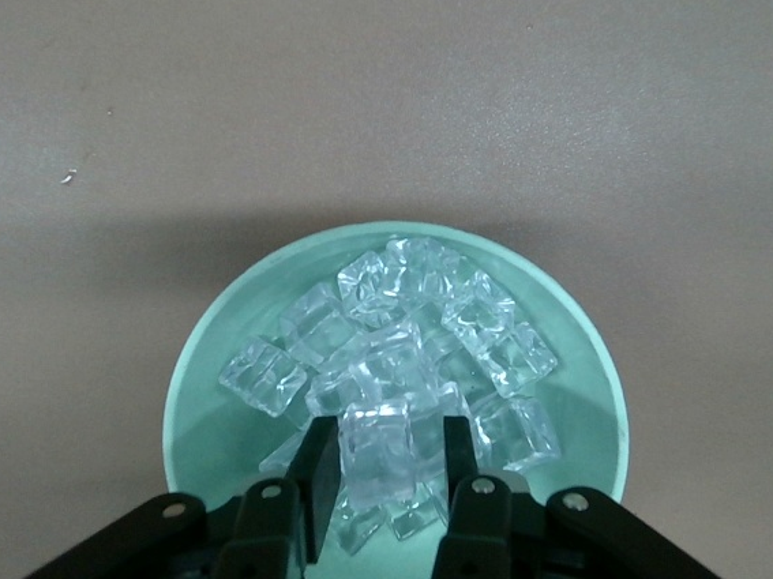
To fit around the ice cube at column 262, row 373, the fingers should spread two centimetres.
